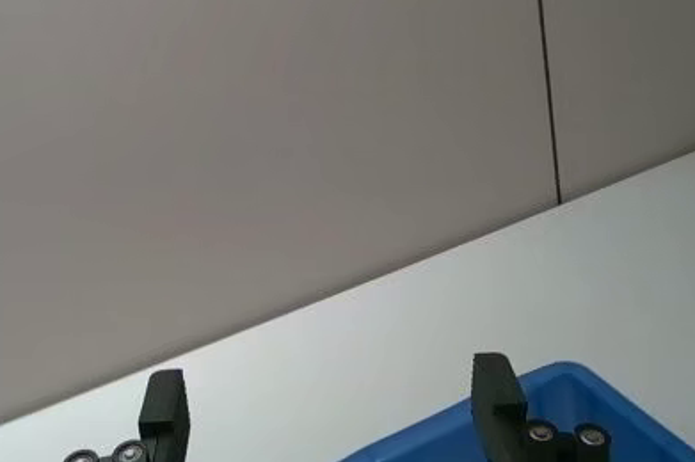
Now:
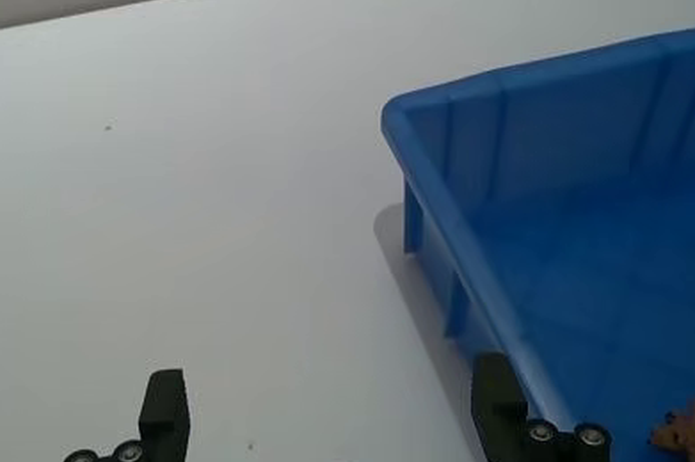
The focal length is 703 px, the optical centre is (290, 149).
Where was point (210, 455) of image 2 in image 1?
out of view
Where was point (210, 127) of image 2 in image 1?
out of view
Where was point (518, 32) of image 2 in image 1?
[407, 370]
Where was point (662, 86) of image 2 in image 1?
hidden
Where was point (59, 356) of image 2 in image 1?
out of view
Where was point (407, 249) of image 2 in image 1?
out of view
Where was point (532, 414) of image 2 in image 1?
on the gripper
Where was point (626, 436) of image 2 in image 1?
out of view
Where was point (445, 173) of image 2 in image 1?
out of view
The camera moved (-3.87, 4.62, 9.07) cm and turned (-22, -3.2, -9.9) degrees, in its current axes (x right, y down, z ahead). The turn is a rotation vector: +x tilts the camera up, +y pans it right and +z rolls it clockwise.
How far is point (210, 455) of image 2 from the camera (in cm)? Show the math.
Same point in image 1: out of view, so can't triangulate
Depth ≈ 25.3 cm
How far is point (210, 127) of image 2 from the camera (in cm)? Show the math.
Same point in image 1: out of view, so can't triangulate
Depth ≈ 38.6 cm
